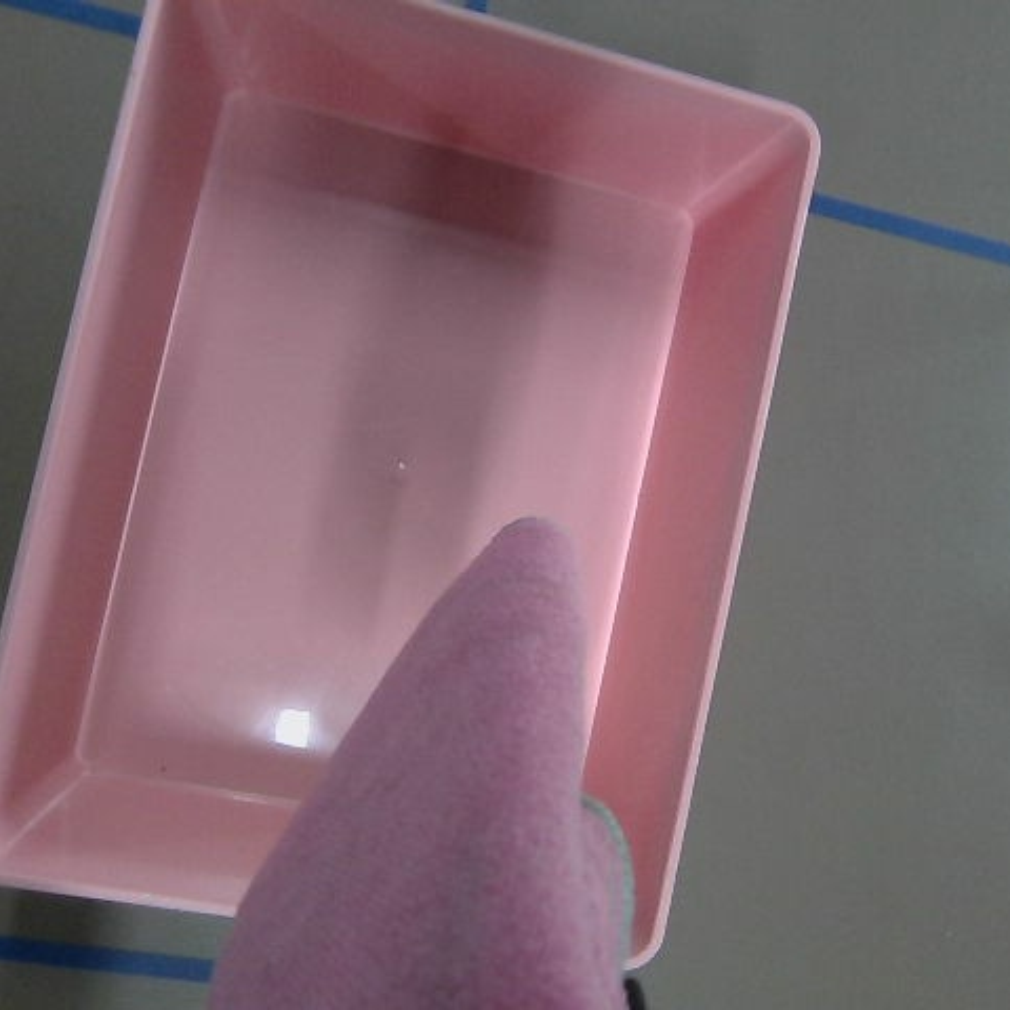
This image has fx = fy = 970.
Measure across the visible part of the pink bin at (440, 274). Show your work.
Real size ≈ 24.3 cm
Edge pixels: (53, 410), (736, 547)
Size in the image = sqrt((736 - 53)^2 + (547 - 410)^2) = 697 px
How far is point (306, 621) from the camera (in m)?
0.431
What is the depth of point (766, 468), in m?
0.470
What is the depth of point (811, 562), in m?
0.473
